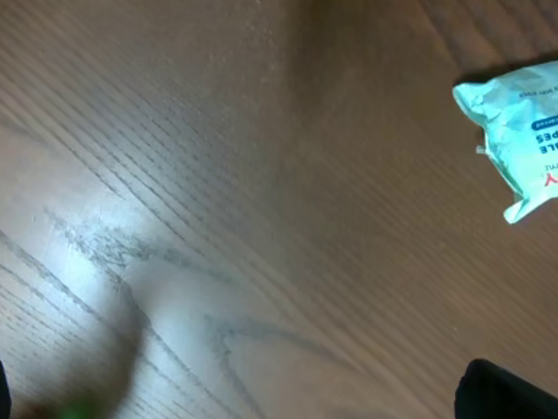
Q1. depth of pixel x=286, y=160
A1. Estimated at 28 cm.

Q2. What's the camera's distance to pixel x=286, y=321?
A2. Maybe 31 cm.

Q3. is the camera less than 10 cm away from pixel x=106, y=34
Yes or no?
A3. No.

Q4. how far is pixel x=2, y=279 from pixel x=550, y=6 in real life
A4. Around 36 cm.

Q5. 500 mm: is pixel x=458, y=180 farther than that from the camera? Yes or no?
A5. No.

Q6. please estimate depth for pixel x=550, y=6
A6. Close to 28 cm.

